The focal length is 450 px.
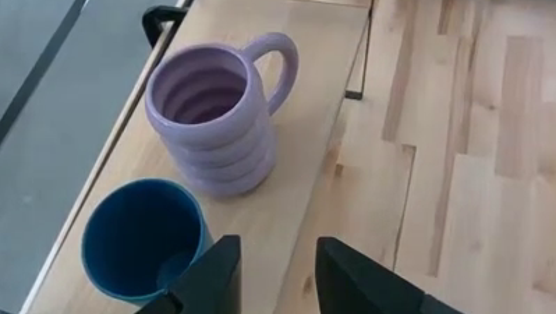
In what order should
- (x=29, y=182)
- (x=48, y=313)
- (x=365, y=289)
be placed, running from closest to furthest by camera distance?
(x=365, y=289), (x=48, y=313), (x=29, y=182)

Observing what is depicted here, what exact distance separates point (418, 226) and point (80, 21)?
1901 millimetres

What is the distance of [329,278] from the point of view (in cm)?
9.3

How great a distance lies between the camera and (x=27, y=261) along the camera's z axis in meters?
1.389

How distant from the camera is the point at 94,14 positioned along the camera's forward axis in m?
1.965

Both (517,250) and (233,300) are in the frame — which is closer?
(233,300)

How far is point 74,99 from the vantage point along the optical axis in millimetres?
1728

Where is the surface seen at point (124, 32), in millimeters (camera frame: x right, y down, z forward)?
(-654, -526, 1885)

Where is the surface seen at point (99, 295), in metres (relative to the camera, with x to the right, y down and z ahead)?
(-0.146, 0.113, 0.351)

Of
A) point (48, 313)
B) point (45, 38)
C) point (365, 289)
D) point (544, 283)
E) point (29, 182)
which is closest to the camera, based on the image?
point (365, 289)

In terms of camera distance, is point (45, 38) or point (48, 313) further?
point (45, 38)

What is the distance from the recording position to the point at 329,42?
0.463 metres

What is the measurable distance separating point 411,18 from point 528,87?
0.589 ft

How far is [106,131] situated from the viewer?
1.628 metres

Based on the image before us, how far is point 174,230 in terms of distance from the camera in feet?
1.076

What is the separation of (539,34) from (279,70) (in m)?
0.390

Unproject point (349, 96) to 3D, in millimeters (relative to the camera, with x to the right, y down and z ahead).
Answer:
(91, -78, 606)

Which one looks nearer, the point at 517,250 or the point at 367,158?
the point at 517,250

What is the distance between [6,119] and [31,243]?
589 millimetres

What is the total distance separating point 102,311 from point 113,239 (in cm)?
9.2

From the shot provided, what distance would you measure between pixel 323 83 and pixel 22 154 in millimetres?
1549

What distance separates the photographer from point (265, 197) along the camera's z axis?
1.254 feet

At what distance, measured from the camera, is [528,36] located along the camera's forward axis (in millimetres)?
625
